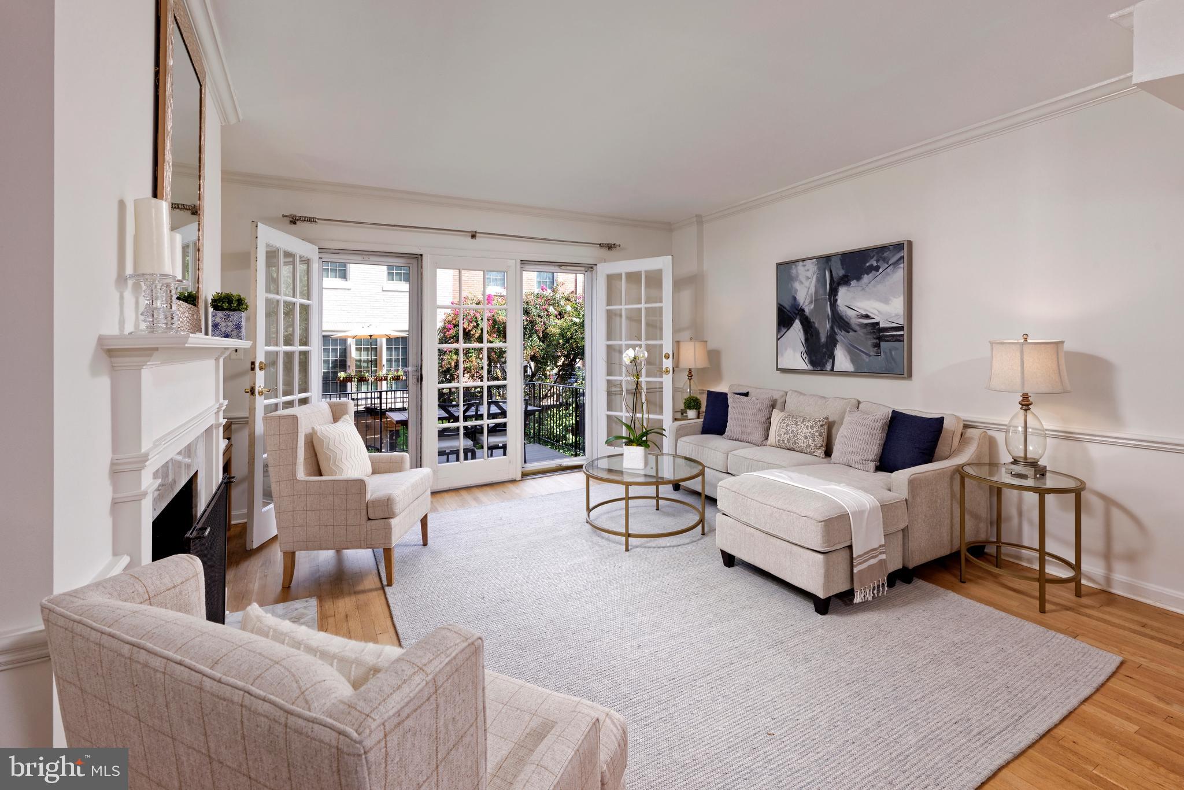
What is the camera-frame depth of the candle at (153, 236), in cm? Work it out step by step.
Edge pixels: (153, 197), (152, 274)
True size across the line of sight ≈ 20.3 cm
Apparent size = sqrt((153 - 152)^2 + (274 - 197)^2) = 77 px
Focal length ≈ 530 px
Depth = focal length * true size / apparent size = 530 * 20.3 / 77 = 139.7 cm
